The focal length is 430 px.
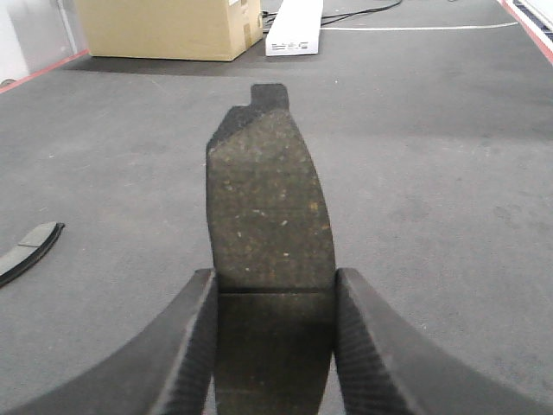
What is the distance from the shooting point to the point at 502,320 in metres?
0.394

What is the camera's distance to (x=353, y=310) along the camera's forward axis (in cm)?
10.1

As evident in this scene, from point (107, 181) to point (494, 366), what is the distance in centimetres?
55.6

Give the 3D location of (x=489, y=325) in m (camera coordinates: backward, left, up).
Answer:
(-0.390, -0.194, -0.120)

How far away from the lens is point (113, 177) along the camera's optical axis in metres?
0.667

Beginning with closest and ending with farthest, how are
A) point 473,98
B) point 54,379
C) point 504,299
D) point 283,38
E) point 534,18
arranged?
1. point 54,379
2. point 504,299
3. point 473,98
4. point 283,38
5. point 534,18

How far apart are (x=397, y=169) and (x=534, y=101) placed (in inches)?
14.52

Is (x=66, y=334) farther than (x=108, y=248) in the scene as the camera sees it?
No

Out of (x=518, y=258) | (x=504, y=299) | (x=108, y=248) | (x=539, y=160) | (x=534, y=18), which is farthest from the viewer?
(x=534, y=18)

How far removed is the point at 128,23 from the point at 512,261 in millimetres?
1112

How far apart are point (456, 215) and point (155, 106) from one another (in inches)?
25.40

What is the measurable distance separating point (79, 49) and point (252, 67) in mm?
653

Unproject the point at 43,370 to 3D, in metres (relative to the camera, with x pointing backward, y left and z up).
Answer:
(-0.388, 0.208, -0.159)

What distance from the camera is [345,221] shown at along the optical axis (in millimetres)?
531

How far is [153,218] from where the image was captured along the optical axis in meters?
0.567

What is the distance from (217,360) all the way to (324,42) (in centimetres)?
123.5

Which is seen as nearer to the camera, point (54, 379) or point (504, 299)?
point (54, 379)

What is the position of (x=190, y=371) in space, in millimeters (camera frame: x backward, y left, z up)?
(-84, 16, -35)

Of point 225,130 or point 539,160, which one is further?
point 539,160

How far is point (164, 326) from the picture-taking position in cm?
9.1

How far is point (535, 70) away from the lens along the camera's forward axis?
0.925 meters

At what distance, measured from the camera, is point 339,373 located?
115mm

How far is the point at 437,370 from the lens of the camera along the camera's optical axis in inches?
2.88
